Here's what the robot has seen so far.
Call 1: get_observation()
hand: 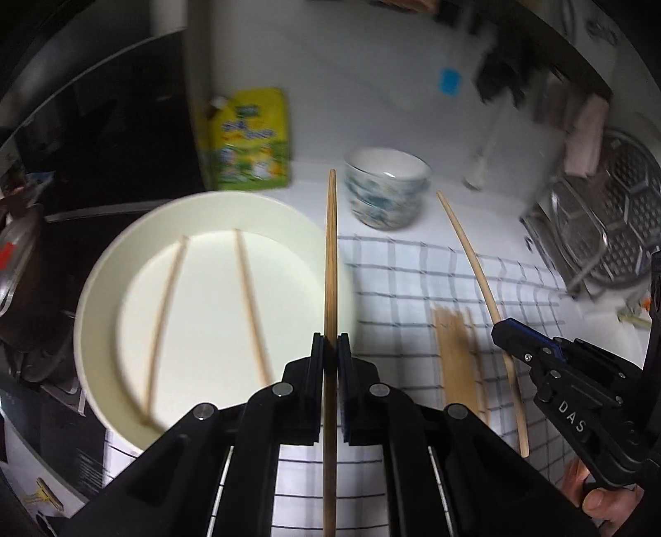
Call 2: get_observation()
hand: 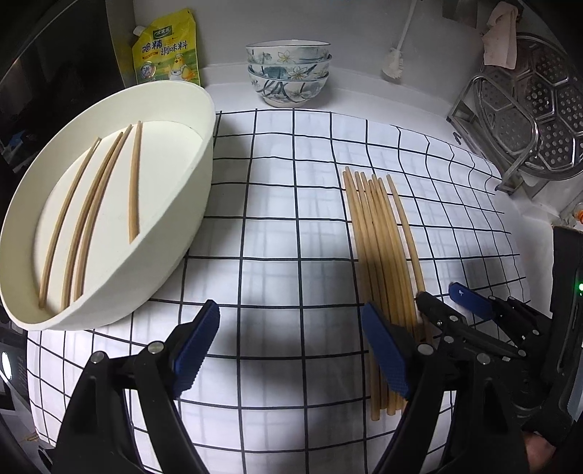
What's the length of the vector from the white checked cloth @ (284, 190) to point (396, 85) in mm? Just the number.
365
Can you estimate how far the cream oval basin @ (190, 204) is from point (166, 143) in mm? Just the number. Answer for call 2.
139
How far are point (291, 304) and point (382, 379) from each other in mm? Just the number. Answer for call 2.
98
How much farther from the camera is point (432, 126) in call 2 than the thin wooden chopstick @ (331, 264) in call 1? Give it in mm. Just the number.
194
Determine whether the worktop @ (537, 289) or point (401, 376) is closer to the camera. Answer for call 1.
point (401, 376)
